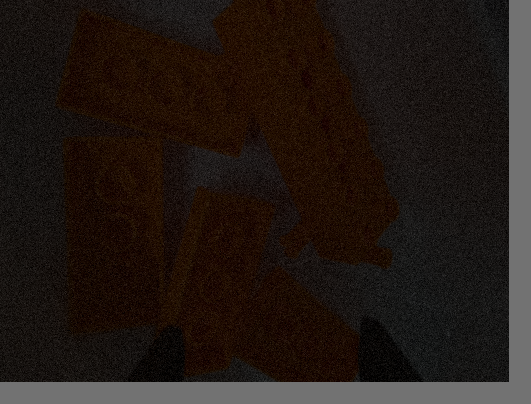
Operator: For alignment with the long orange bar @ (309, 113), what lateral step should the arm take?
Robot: About 17 mm to the right.
